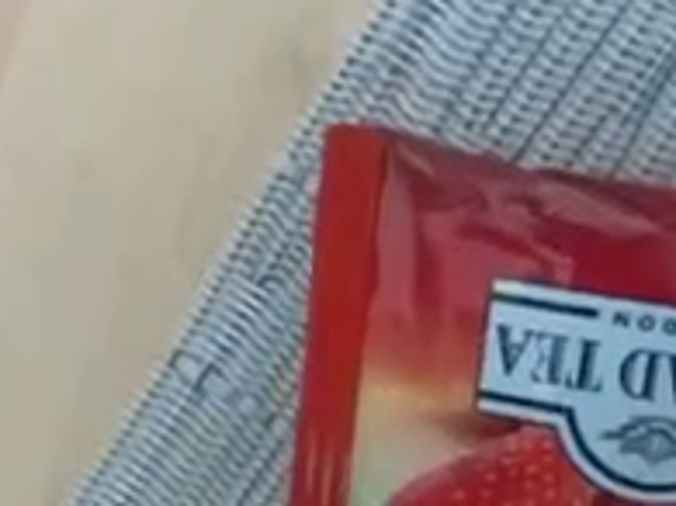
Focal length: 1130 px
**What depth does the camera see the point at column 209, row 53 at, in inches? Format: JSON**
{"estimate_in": 4.1}

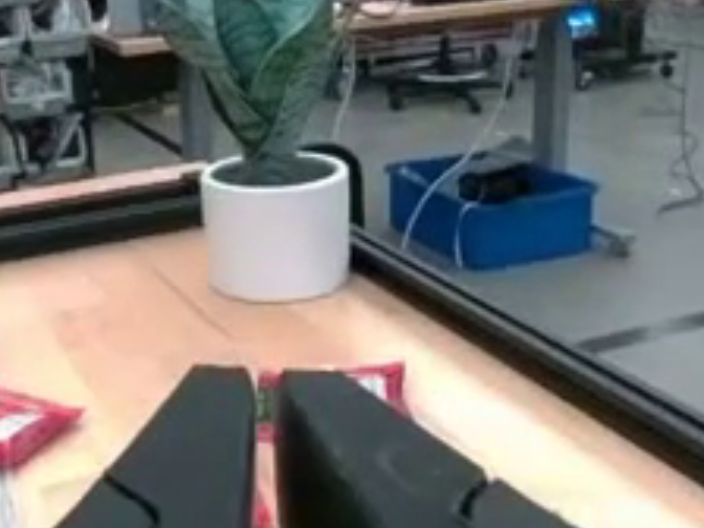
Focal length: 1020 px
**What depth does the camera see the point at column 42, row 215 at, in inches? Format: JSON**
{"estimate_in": 29.9}

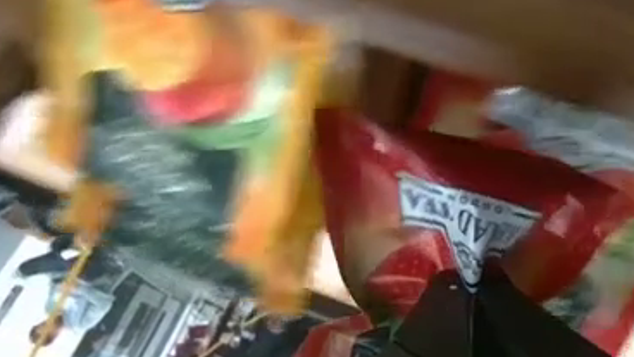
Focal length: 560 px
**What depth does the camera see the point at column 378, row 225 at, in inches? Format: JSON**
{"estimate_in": 3.9}

